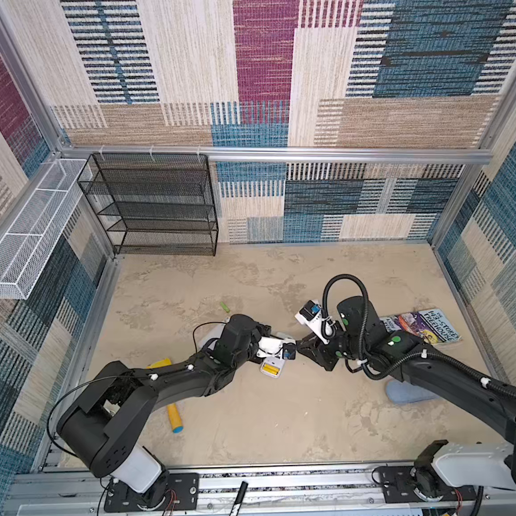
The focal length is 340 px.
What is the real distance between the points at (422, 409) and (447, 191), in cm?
70.0
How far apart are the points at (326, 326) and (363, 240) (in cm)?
66.0
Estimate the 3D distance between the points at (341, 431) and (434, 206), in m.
0.813
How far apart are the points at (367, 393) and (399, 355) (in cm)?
35.7
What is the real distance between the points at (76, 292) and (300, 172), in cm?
78.7
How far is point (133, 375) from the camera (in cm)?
50.1
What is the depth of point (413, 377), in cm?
57.0
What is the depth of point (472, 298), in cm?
107.7
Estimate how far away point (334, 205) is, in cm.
115.9
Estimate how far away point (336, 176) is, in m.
1.076
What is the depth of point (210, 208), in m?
1.061
